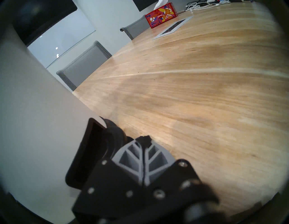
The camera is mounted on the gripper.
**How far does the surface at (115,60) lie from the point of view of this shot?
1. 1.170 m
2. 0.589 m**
2

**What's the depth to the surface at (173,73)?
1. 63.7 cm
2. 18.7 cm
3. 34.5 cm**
2

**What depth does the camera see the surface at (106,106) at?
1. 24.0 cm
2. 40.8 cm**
1

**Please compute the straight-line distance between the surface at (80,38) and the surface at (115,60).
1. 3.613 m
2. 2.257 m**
2

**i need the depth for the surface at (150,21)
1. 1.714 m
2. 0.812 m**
2

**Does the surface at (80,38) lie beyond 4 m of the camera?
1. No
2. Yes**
1

